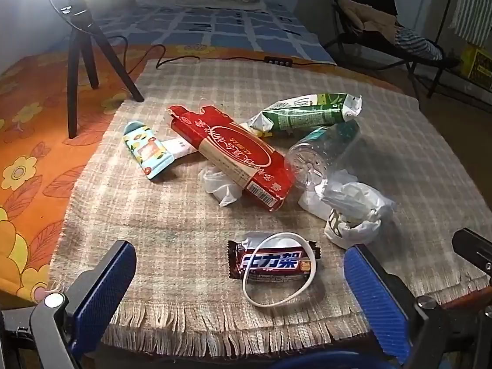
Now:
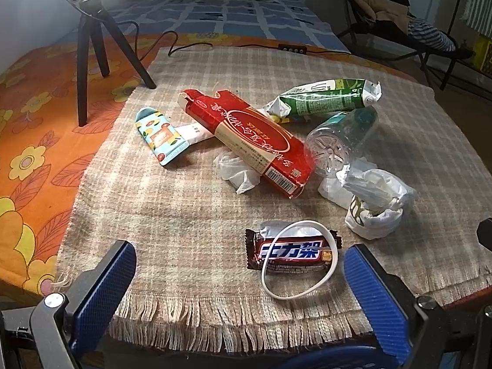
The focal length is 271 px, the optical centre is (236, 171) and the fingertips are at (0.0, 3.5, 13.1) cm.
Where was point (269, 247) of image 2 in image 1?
[250, 257]
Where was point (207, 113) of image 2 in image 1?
[192, 129]
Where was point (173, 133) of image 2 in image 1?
[159, 147]
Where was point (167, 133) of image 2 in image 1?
[154, 147]
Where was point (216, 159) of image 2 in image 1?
[201, 173]
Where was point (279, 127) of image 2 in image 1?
[261, 142]
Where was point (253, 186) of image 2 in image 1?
[235, 200]
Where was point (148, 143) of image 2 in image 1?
[136, 156]
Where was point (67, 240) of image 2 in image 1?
[59, 250]
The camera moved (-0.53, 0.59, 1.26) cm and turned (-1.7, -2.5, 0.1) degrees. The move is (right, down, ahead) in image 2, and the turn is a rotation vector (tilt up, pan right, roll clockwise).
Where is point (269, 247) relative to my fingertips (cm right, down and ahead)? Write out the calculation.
Same point in image 1: (250, 257)
Lens distortion: small
With the camera's turn undone = (250, 257) rotated by (1.7, 2.5, -0.1) degrees = (262, 248)
Shift in x = 262 - 269 = -7 px, too small to triangulate
Depth by eye ≈ 22.5 cm
Right of the camera ≈ 2.9 cm
Down from the camera ≈ 6.6 cm
Offset = (right, down, depth) - fingertips = (2.9, 6.6, 22.5) - (0.0, 3.5, 13.1) = (2.9, 3.1, 9.4) cm
Between the fingers? no
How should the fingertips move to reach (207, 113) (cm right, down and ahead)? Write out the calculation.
Same point in image 1: (192, 129)
Lens distortion: small
With the camera's turn undone = (192, 129) rotated by (1.7, 2.5, -0.1) degrees = (204, 121)
Shift in y = 121 - 113 = 8 px, too small to triangulate
Depth by eye ≈ 25.4 cm
Right of the camera ≈ -2.8 cm
Down from the camera ≈ -5.6 cm
Offset = (right, down, depth) - fingertips = (-2.8, -5.6, 25.4) - (0.0, 3.5, 13.1) = (-2.8, -9.1, 12.3) cm
Between the fingers? no
